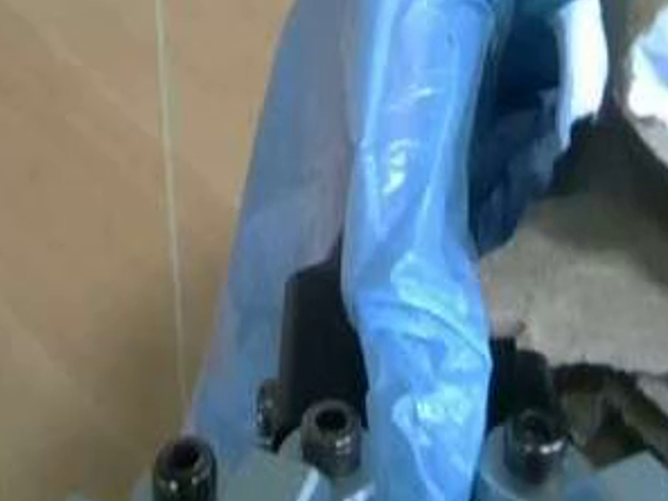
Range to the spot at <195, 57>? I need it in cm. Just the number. 55.7
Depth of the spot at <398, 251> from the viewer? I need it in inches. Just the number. 3.7
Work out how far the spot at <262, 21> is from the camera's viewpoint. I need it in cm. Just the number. 57.7
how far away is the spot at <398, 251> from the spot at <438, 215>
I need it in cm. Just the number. 0.7
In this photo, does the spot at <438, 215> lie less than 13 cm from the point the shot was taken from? Yes.
